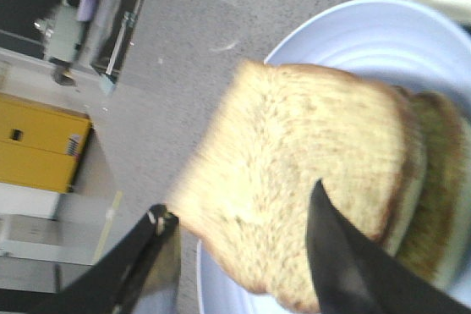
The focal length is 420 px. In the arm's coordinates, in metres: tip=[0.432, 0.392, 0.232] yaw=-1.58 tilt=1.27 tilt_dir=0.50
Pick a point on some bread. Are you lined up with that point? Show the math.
Bread: pixel (291, 126)
Where the gripper would land if it went straight down: (448, 278)
Offset right in the image ≈ -0.029 m
Offset up in the image ≈ 0.071 m
Image right, in the arm's axes = (cos(yaw), sin(yaw)) = (cos(-1.58), sin(-1.58)) = (-0.009, -1.000)
Image up, in the arm's axes = (-sin(yaw), cos(yaw)) = (1.000, -0.009)
Move = offset right × image right + offset up × image up = -0.029 × (-0.009, -1.000) + 0.071 × (1.000, -0.009) = (0.071, 0.028) m
New position = tip + move = (0.432, 0.392) + (0.071, 0.028) = (0.503, 0.420) m
Length of the move = √(0.071² + 0.028²) = 0.076 m
Lined up (within 0.02 m)? 0.076 ≥ 0.02, so no
